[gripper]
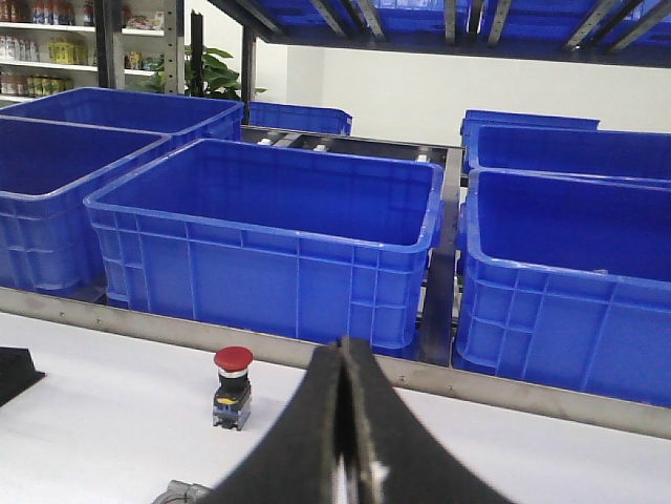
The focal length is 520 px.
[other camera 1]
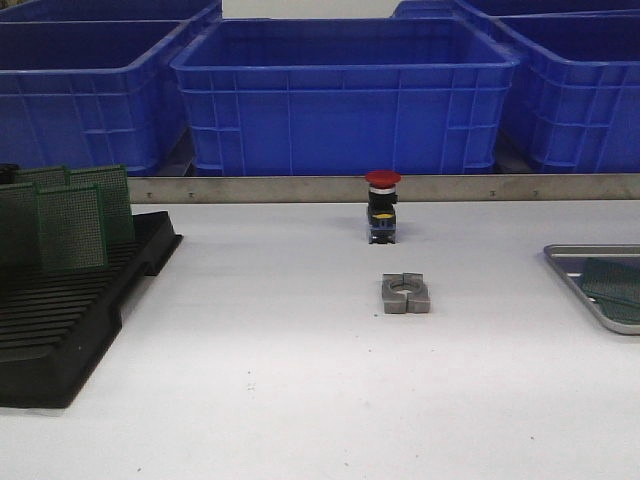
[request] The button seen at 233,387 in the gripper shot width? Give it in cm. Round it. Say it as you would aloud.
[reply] three centimetres
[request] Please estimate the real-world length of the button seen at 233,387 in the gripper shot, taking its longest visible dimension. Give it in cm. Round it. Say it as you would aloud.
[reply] eight centimetres
